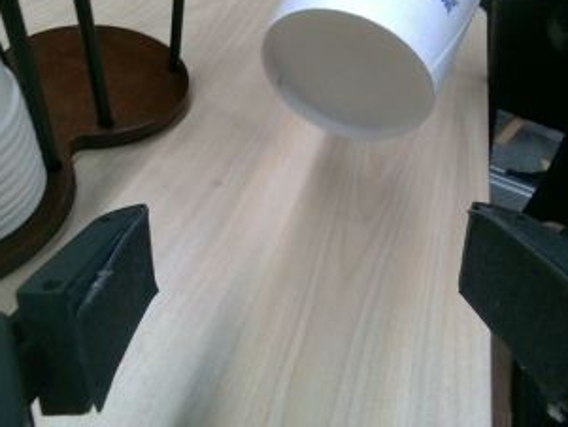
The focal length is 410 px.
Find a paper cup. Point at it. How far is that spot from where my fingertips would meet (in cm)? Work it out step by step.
Where the fingertips would meet: at (305, 224), depth ≈ 11.2 cm
Paper cup: at (367, 31), depth ≈ 10.5 cm
Forward = object depth − fingertip depth = 10.5 − 11.2 = -0.7 cm
Right of the fingertips ≈ 1.5 cm
Down from the fingertips ≈ -5.0 cm
Straight-line distance = √(forward² + right² + down²) = √((-0.7)² + 1.5² + (-5.0)²) = 5.3 cm
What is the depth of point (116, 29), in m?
0.270
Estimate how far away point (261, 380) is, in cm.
15.6
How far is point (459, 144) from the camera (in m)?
0.279
